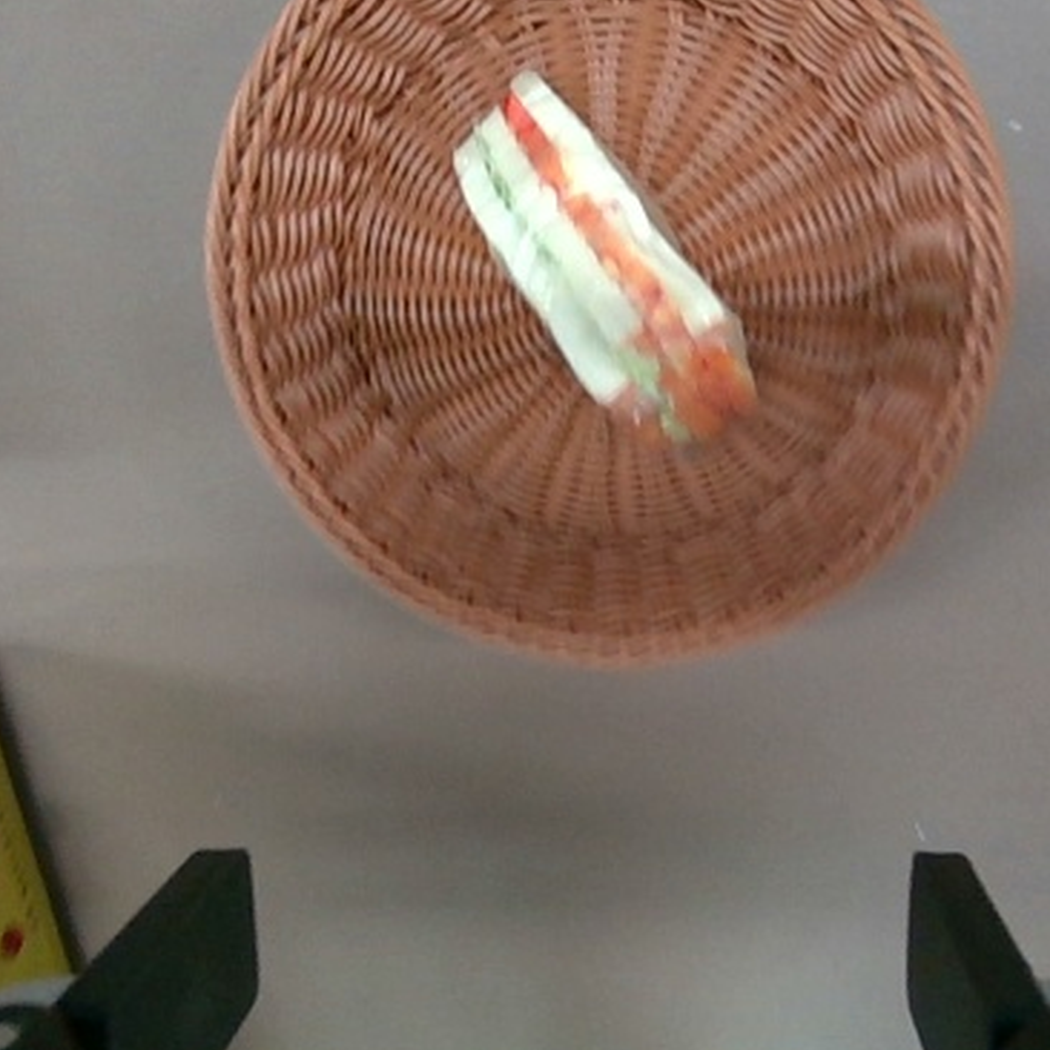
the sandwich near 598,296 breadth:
4.8 centimetres.
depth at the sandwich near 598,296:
34.6 centimetres.
